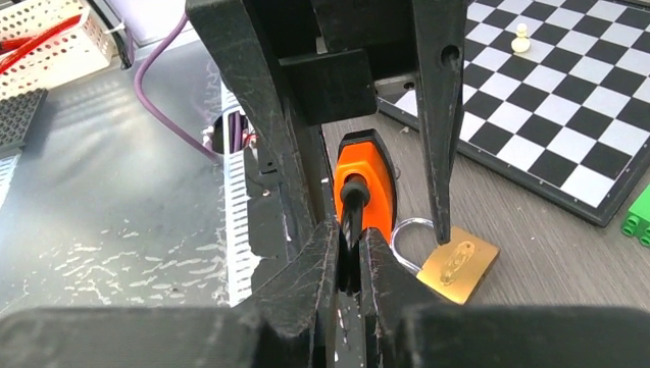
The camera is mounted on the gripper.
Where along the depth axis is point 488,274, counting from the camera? approx. 15.6 inches
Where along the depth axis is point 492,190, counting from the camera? approx. 17.5 inches
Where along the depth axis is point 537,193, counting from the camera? approx. 16.2 inches
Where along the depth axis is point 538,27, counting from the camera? approx. 21.0 inches
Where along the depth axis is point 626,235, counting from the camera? approx. 14.8 inches
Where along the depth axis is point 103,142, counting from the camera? approx. 26.5 inches
